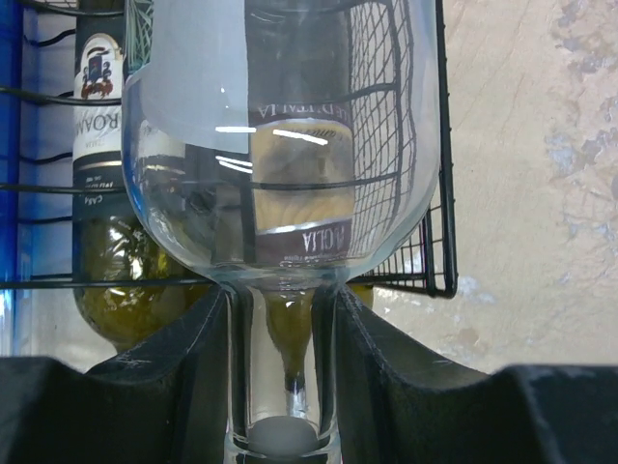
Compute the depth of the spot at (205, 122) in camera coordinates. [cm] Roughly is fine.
13
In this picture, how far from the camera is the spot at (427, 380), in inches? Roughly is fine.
3
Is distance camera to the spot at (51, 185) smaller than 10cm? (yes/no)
No
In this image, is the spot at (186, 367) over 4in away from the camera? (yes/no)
No
